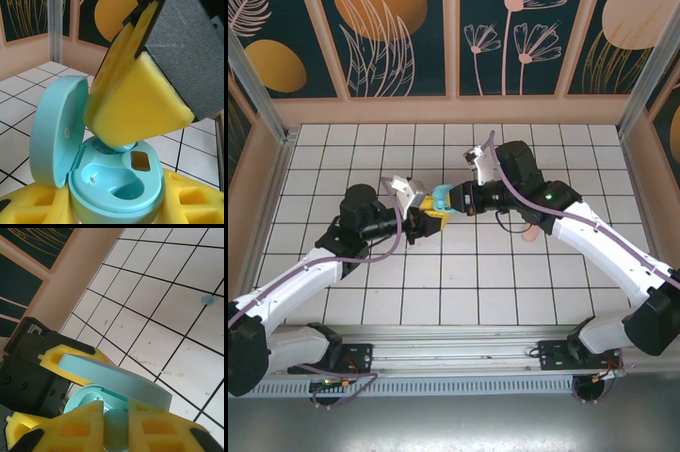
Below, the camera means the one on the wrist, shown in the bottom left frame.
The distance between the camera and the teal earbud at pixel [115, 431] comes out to seventy-five millimetres.
